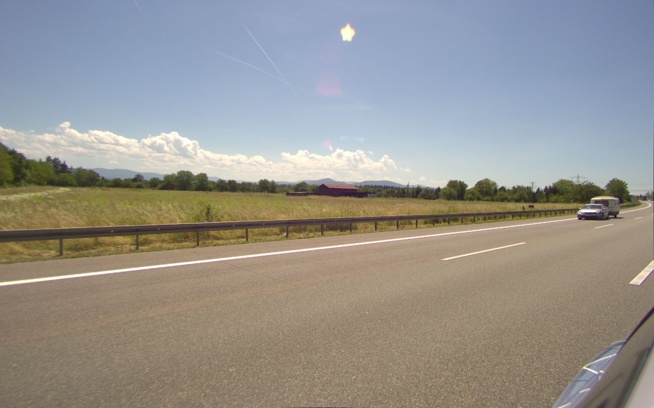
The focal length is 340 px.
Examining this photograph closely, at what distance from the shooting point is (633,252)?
9.85 metres

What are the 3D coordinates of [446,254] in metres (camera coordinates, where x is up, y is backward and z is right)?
(-1.49, -9.57, 3.49)

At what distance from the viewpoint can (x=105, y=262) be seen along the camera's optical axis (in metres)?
8.28

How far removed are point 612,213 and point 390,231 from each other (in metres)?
28.5

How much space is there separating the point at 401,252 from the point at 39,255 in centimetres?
1028

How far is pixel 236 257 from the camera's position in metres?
9.65

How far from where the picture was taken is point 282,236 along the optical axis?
46.8 ft

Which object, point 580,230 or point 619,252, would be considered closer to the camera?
point 619,252

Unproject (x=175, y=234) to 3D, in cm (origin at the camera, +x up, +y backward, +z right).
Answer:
(-132, -1355, -591)

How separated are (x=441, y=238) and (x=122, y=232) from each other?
11.6 m

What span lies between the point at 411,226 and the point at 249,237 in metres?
10.8

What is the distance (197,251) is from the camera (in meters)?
10.2

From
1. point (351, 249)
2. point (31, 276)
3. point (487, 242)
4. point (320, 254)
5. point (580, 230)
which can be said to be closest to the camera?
point (31, 276)

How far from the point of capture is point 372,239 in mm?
13158

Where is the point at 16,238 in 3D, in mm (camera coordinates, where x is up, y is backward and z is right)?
(-967, -8928, -8092)

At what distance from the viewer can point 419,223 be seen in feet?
79.9

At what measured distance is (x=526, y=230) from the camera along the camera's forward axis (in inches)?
688

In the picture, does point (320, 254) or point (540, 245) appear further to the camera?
point (540, 245)

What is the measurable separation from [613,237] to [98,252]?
62.9 ft

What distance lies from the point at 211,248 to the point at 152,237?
11.4ft

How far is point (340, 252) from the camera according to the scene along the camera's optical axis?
9.94 metres

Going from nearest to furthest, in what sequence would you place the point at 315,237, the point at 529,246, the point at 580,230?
the point at 529,246 < the point at 315,237 < the point at 580,230

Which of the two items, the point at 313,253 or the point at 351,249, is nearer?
the point at 313,253
